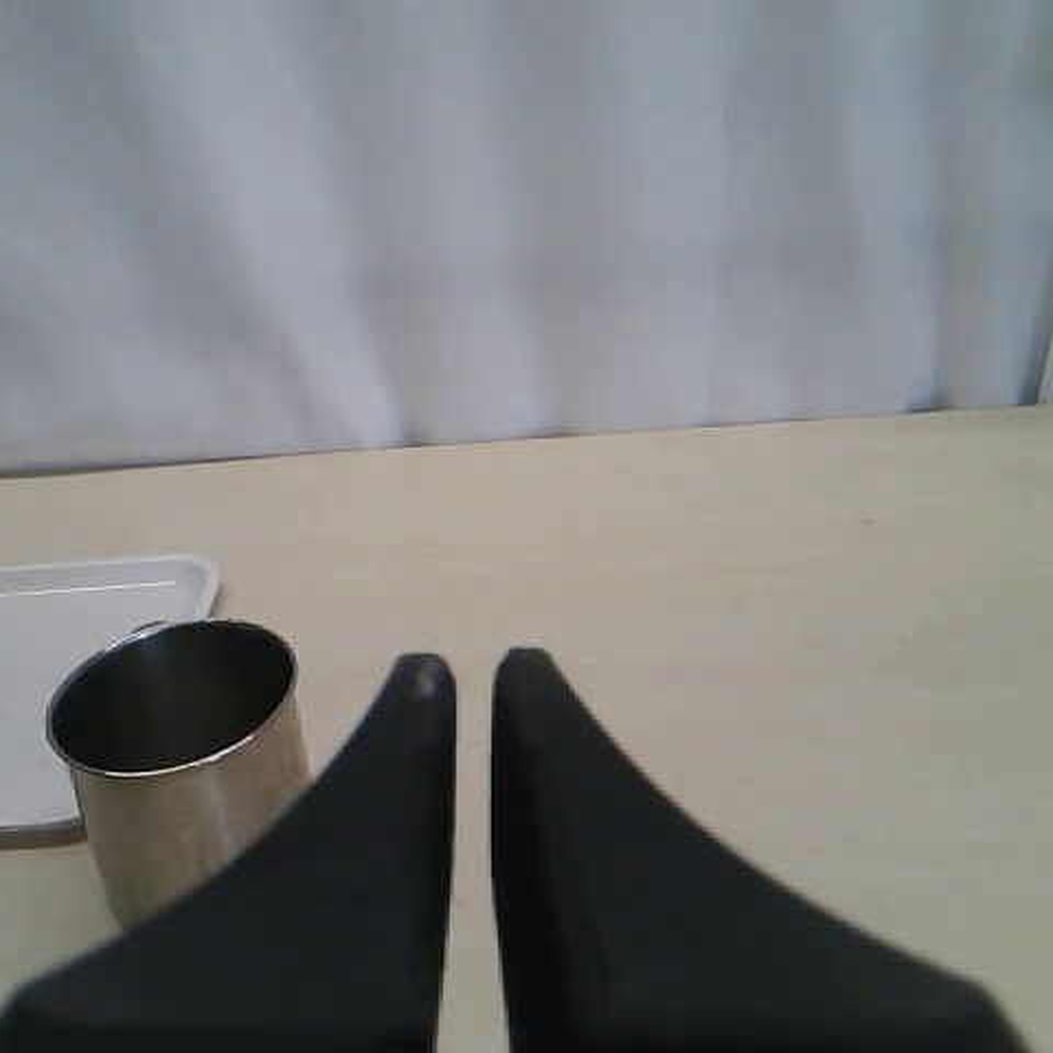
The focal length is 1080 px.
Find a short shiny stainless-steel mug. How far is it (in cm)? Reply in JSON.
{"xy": [178, 729], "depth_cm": 40.9}
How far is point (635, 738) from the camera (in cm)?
43.9
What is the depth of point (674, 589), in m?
0.535
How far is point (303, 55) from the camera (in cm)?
61.3
